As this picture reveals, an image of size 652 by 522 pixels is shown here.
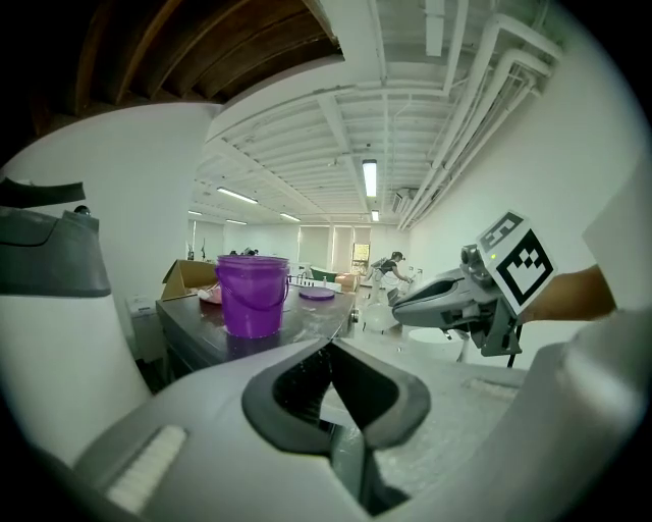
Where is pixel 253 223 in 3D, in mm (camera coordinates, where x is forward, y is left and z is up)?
(4605, 2392, 1265)

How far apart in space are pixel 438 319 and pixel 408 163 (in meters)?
2.78

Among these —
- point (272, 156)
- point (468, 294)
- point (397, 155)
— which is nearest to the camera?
point (468, 294)

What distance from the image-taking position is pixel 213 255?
4.06 m

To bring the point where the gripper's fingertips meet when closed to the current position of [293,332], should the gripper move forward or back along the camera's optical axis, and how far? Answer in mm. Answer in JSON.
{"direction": "forward", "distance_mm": 217}

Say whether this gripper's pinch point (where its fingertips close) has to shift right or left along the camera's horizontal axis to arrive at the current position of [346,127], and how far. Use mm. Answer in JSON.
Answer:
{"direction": "right", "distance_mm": 228}

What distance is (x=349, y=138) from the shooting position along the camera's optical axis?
5.565ft

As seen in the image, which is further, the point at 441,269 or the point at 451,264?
the point at 441,269

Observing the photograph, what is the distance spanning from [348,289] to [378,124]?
4.27 meters

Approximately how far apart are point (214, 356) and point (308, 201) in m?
4.45

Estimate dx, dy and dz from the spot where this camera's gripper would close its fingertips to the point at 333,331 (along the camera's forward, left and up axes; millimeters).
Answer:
(237, -7, -110)

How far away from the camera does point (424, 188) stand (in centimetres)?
205.1

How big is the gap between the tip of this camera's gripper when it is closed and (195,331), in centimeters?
33.2

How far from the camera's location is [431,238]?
117.70 inches

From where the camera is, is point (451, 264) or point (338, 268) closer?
point (451, 264)

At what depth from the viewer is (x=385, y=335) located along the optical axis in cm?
235.1

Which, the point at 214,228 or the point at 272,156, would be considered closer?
the point at 272,156

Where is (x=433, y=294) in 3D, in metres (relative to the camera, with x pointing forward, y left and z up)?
(0.189, -0.148, -0.044)

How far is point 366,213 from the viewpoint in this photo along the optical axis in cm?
433.0

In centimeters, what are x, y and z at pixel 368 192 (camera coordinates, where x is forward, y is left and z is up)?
(264.0, -75.1, 130.5)

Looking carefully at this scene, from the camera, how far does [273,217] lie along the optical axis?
436.9 cm

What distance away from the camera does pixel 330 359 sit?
0.10 metres

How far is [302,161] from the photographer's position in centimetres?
233.1

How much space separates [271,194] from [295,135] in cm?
239.8

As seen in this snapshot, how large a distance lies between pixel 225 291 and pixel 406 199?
3.59 metres

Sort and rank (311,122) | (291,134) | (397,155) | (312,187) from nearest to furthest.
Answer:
(311,122) → (291,134) → (397,155) → (312,187)

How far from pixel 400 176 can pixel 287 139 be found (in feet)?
6.74
